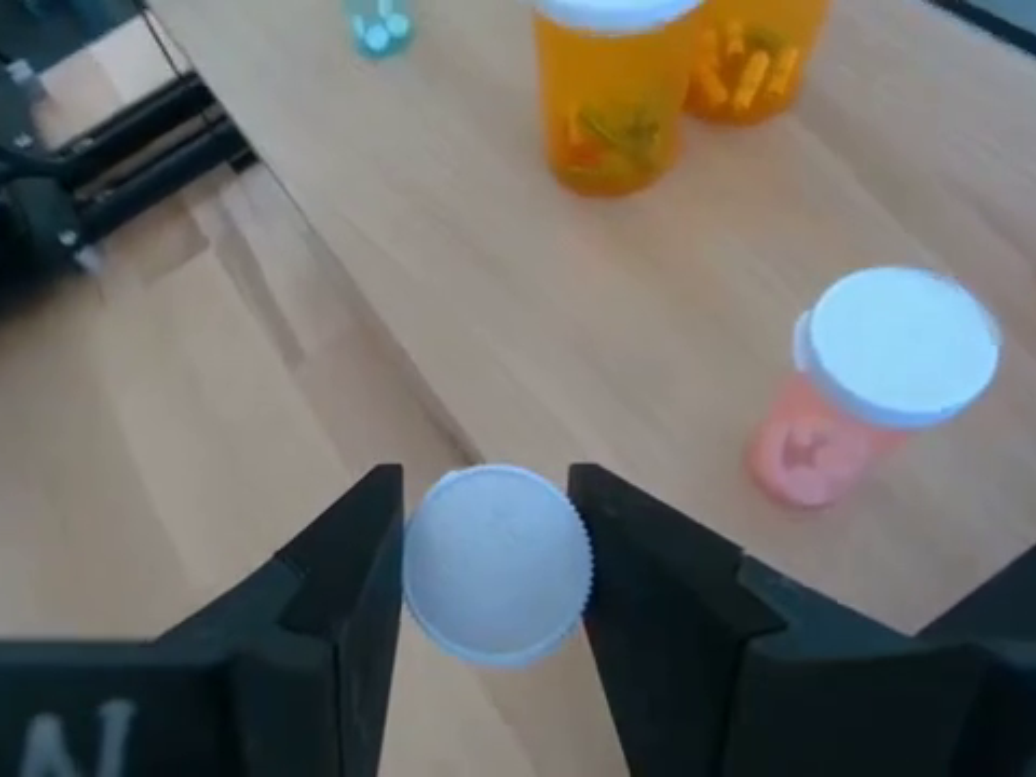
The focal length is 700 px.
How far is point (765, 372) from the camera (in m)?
0.172
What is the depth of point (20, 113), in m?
0.487
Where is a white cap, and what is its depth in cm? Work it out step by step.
Location: (497, 542)
Edges: (498, 465), (498, 665)
Span in pixels = 665 − 465 = 200 px
Actual span ≈ 2.6 cm
Distance = focal length × actual span / span in pixels = 700 × 2.6 / 200 = 9.1 cm
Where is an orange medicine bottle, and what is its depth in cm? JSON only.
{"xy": [618, 44], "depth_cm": 15.8}
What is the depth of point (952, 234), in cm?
17.8
